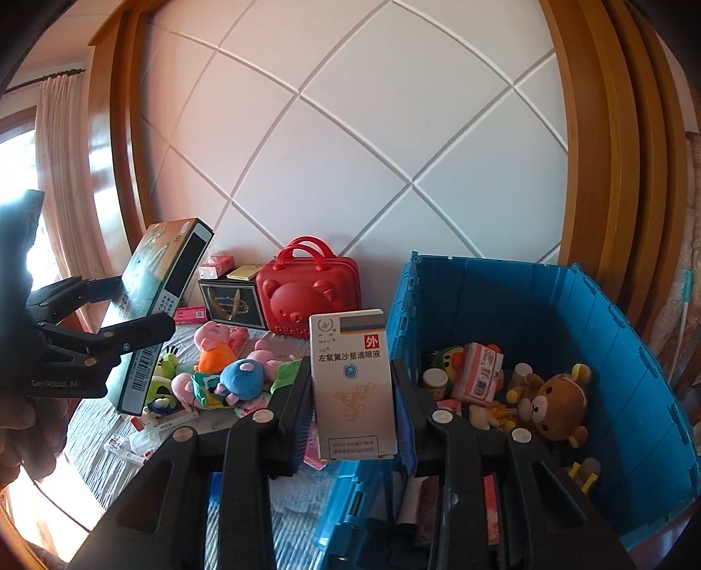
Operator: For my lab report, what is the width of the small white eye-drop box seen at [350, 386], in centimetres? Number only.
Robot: 3.1
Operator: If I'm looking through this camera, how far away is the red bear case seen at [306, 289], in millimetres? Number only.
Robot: 716
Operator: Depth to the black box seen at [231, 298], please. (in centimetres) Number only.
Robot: 86.9
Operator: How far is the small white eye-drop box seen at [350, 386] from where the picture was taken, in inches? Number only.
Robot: 4.0
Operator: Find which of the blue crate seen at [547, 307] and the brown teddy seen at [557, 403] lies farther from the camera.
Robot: blue crate
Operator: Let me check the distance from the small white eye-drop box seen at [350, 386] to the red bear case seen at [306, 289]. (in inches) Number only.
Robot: 24.8
